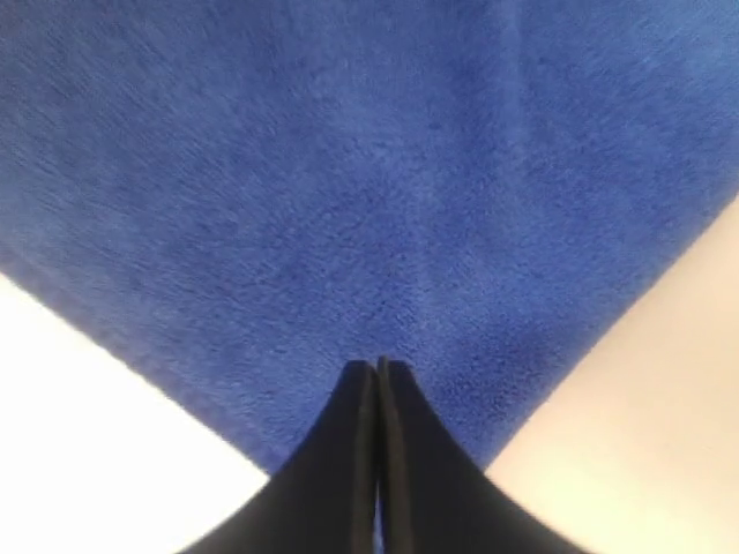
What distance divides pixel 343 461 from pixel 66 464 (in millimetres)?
123

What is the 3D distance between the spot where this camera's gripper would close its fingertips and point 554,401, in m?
0.095

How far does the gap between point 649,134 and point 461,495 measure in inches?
5.21

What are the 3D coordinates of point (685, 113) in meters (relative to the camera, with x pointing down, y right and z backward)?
(-0.039, 0.091, -0.164)

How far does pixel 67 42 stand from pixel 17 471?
0.119m

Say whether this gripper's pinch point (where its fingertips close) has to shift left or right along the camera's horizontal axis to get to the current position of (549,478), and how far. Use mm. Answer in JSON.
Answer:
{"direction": "right", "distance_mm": 60}

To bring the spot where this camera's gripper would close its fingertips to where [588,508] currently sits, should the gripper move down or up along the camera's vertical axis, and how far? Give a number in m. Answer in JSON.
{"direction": "down", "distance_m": 0.058}

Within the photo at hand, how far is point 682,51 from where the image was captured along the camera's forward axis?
0.163m

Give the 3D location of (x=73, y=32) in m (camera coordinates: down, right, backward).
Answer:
(-0.049, -0.065, -0.128)

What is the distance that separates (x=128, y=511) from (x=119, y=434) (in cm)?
2.5

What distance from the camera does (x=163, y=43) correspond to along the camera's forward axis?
13.3 centimetres

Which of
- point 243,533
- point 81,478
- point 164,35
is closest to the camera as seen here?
point 243,533

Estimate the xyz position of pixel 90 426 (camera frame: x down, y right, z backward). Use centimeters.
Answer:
(5.0, -7.9, -16.4)

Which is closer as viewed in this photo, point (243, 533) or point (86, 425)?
point (243, 533)

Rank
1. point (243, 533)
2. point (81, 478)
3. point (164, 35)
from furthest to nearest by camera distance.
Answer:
point (81, 478) > point (164, 35) > point (243, 533)

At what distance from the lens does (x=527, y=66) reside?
15.7 cm

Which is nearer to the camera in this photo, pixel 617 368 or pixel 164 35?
pixel 164 35

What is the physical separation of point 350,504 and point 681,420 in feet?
0.579

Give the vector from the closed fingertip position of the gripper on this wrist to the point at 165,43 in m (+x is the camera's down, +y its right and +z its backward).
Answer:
(-0.080, -0.048, -0.013)

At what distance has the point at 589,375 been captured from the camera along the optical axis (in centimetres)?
19.2

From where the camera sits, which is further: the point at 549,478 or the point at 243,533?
the point at 549,478

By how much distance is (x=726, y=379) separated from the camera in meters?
0.202

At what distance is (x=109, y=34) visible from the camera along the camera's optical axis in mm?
130

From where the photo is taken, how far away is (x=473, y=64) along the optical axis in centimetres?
15.2

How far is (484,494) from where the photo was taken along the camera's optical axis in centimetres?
7.1

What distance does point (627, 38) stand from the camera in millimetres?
160
